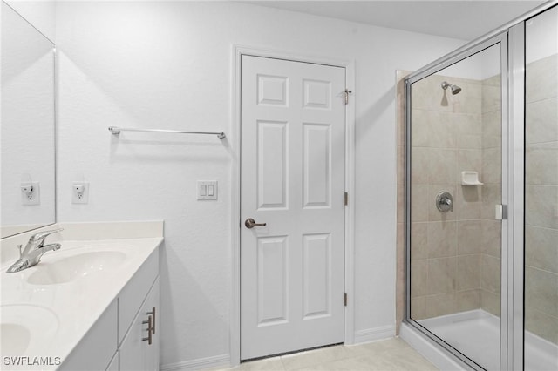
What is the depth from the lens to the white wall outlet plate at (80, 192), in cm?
148.4
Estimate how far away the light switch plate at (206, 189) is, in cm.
165.9
